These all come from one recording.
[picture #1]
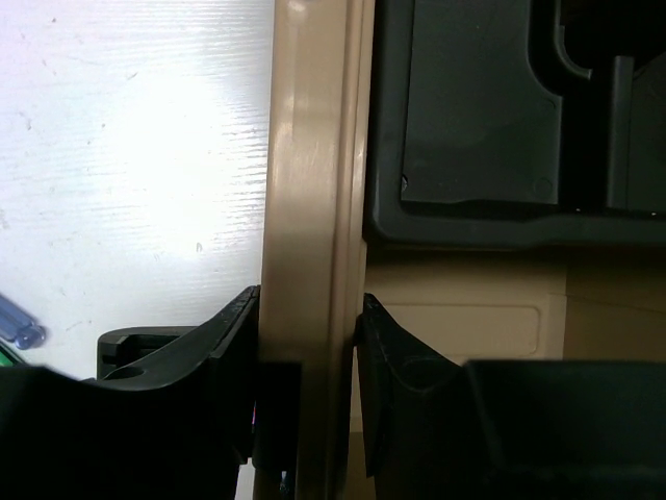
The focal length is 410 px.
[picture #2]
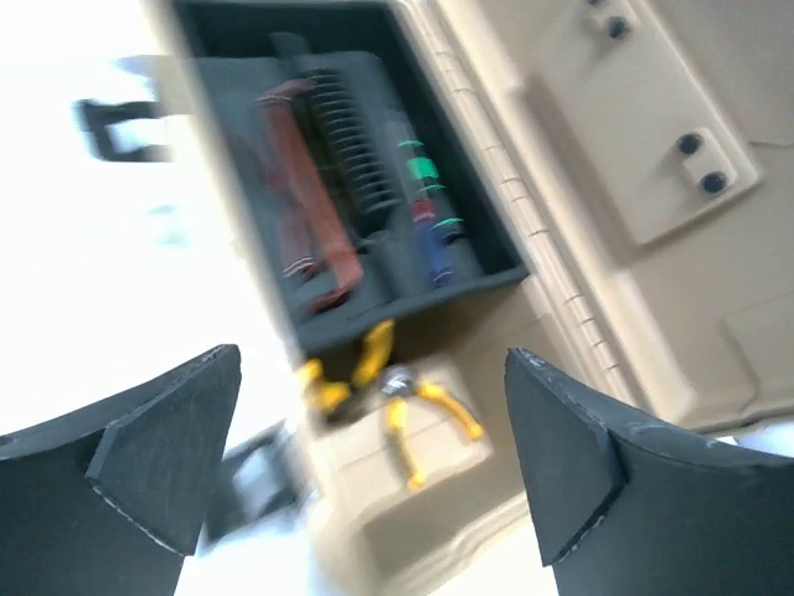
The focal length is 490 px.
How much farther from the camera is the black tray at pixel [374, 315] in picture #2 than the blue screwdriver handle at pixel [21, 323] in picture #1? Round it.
6 cm
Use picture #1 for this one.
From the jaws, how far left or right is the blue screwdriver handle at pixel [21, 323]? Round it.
left by 18 cm
